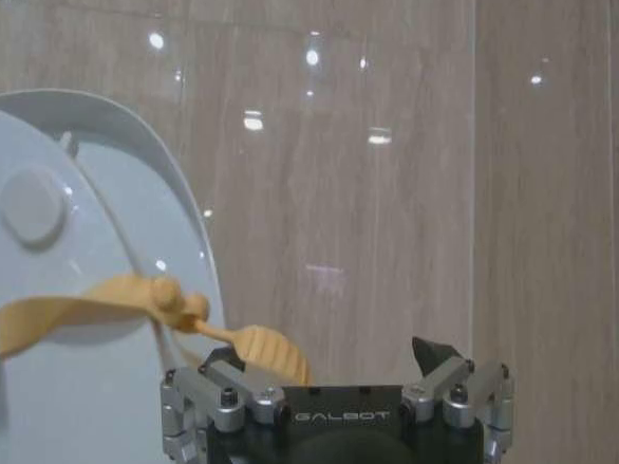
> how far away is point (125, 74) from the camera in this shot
551 millimetres
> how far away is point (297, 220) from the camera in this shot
530 millimetres
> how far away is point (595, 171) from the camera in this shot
310 millimetres
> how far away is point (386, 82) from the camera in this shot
564 millimetres
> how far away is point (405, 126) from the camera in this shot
554 millimetres
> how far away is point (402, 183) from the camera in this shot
540 millimetres
